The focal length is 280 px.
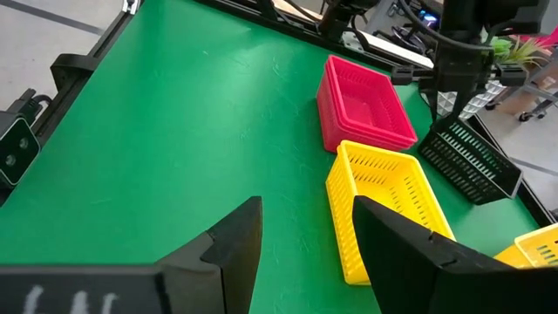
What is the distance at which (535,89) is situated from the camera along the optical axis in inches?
110.25

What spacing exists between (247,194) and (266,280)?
0.088m

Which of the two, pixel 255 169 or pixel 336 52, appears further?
pixel 336 52

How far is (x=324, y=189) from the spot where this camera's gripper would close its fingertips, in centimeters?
23.8

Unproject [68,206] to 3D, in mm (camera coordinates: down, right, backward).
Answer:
(39, -173, -227)

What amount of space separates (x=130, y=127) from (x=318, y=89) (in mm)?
273

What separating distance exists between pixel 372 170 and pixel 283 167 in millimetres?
109

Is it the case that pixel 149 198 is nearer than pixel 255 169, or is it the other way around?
pixel 149 198

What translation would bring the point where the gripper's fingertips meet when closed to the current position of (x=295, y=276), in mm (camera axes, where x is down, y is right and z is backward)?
(91, 3, -153)

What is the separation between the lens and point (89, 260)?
0.210 m

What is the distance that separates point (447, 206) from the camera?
412 mm

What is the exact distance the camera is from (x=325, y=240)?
0.299 meters

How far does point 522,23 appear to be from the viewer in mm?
304

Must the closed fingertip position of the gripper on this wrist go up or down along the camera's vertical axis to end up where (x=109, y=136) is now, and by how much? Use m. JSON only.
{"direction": "up", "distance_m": 0.041}

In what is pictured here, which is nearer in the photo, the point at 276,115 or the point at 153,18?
the point at 276,115

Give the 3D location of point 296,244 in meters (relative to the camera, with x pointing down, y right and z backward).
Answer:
(0.086, 0.015, -0.282)

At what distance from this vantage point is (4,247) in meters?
0.197

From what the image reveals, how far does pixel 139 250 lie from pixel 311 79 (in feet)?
1.240

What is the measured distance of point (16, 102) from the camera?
0.769 ft

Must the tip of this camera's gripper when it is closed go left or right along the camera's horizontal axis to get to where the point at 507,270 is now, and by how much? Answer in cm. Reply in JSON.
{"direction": "right", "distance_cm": 2.4}

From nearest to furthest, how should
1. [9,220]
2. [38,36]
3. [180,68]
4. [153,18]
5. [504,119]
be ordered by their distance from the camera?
[9,220]
[180,68]
[153,18]
[38,36]
[504,119]

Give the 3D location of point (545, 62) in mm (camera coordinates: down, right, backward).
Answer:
(-872, 2393, -2545)

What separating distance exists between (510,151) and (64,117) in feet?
10.199

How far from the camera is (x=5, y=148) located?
206 millimetres

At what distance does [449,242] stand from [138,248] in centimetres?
22.9

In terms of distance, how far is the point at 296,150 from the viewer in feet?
1.206

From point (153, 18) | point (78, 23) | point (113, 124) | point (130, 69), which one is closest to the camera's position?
point (113, 124)
